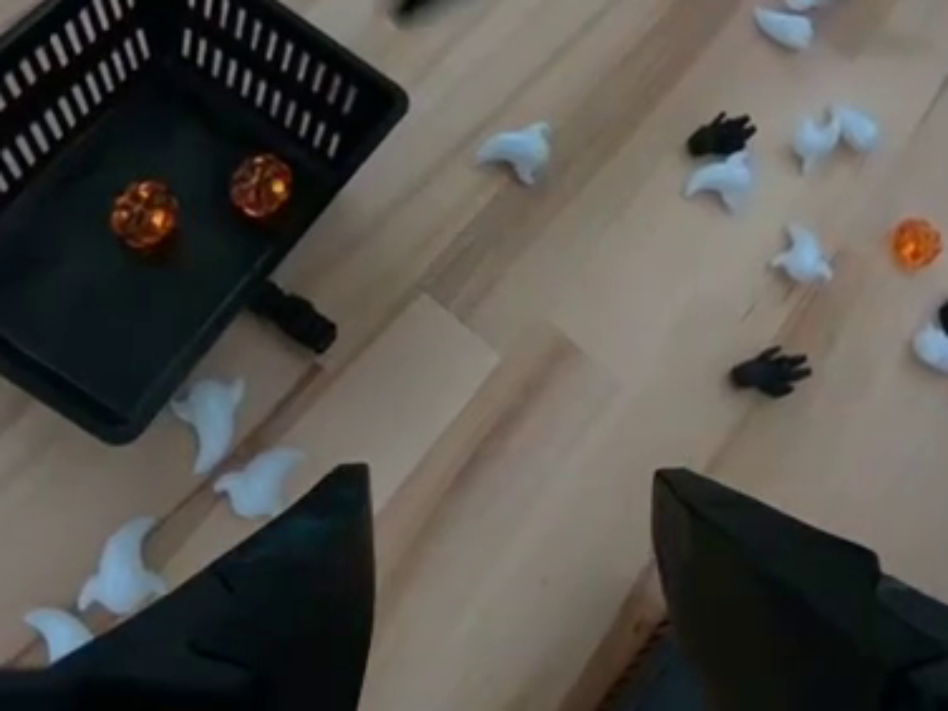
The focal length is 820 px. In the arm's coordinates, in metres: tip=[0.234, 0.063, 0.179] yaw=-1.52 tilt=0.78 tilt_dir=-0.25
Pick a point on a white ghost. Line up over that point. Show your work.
White ghost: pixel (119, 586)
Spot straight below the gripper: (337, 631)
Gap right in the picture ≈ -0.072 m
Gap up in the picture ≈ 0.012 m
Picture right, in the arm's axes = (cos(yaw), sin(yaw)) = (cos(-1.52), sin(-1.52)) = (0.051, -0.999)
Picture up, in the arm's axes = (-sin(yaw), cos(yaw)) = (0.999, 0.051)
Move = gap right × picture right + gap up × picture up = -0.072 × (0.051, -0.999) + 0.012 × (0.999, 0.051) = (0.008, 0.073) m
New position = tip + move = (0.234, 0.063) + (0.008, 0.073) = (0.242, 0.136) m
Distance to move = √(0.008² + 0.073²) = 0.073 m
Lined up to begin with (within 0.02 m)? 0.073 ≥ 0.02, so no
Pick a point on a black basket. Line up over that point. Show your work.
Black basket: pixel (160, 76)
Spot straight below the gripper: (337, 631)
Gap right in the picture ≈ -0.084 m
Gap up in the picture ≈ 0.206 m
Picture right, in the arm's axes = (cos(yaw), sin(yaw)) = (cos(-1.52), sin(-1.52)) = (0.051, -0.999)
Picture up, in the arm's axes = (-sin(yaw), cos(yaw)) = (0.999, 0.051)
Move = gap right × picture right + gap up × picture up = -0.084 × (0.051, -0.999) + 0.206 × (0.999, 0.051) = (0.202, 0.094) m
New position = tip + move = (0.234, 0.063) + (0.202, 0.094) = (0.436, 0.157) m
Distance to move = √(0.202² + 0.094²) = 0.223 m
Lined up to begin with (within 0.02 m)? 0.223 ≥ 0.02, so no
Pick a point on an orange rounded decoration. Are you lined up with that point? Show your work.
Orange rounded decoration: pixel (260, 185)
Spot straight below the gripper: (337, 631)
Gap right in the picture ≈ -0.040 m
Gap up in the picture ≈ 0.160 m
Picture right, in the arm's axes = (cos(yaw), sin(yaw)) = (cos(-1.52), sin(-1.52)) = (0.051, -0.999)
Picture up, in the arm's axes = (-sin(yaw), cos(yaw)) = (0.999, 0.051)
Move = gap right × picture right + gap up × picture up = -0.040 × (0.051, -0.999) + 0.160 × (0.999, 0.051) = (0.158, 0.048) m
New position = tip + move = (0.234, 0.063) + (0.158, 0.048) = (0.392, 0.111) m
Distance to move = √(0.158² + 0.048²) = 0.165 m
Lined up (within 0.02 m)? 0.165 ≥ 0.02, so no
